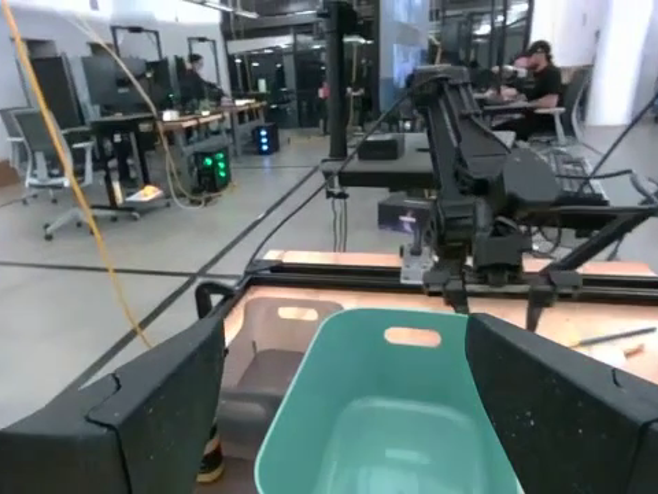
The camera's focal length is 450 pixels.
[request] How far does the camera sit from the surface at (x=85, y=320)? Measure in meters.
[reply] about 2.4 m
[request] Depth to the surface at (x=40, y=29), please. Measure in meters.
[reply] about 4.9 m
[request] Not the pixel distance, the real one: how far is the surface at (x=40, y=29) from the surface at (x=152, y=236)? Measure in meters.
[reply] about 3.3 m
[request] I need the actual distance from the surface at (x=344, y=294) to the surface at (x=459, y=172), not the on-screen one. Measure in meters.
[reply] about 0.3 m
